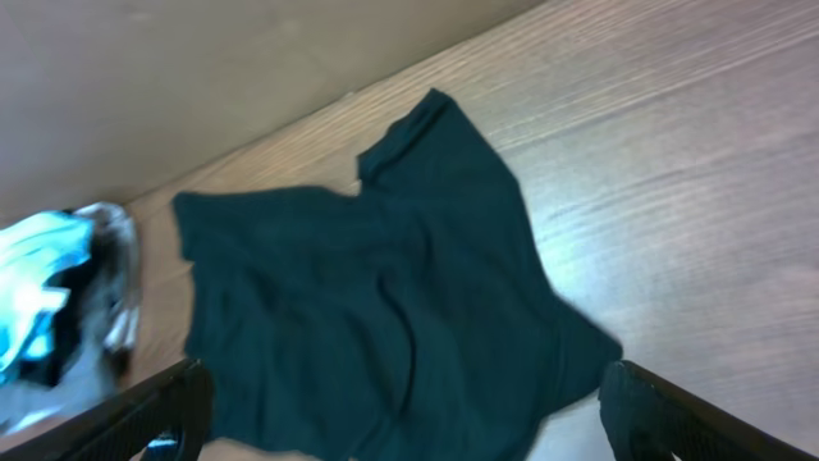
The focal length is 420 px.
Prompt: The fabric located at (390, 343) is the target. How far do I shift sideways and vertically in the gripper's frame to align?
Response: left: 2.0cm and down: 25.4cm

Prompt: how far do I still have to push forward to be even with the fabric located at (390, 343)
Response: approx. 31.5cm

